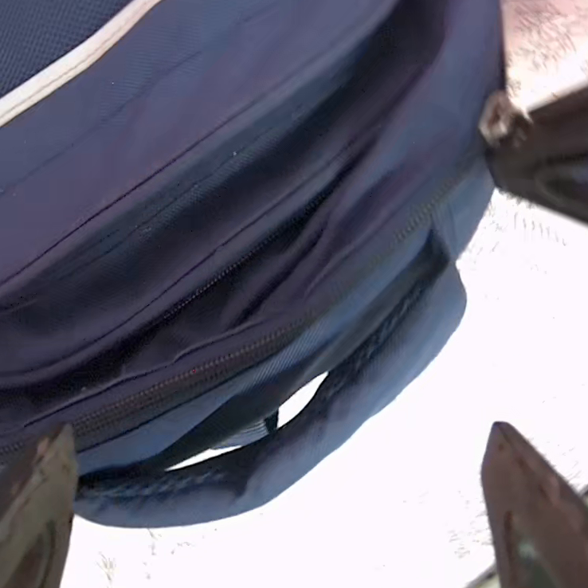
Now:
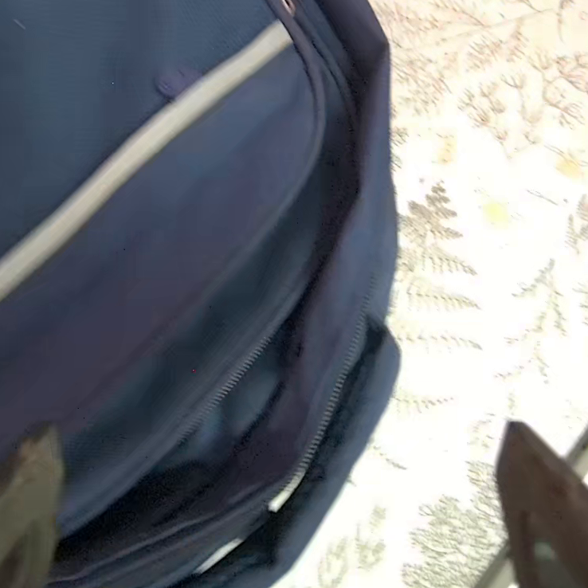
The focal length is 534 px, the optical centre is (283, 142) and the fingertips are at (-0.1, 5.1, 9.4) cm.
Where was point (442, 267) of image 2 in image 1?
[534, 233]
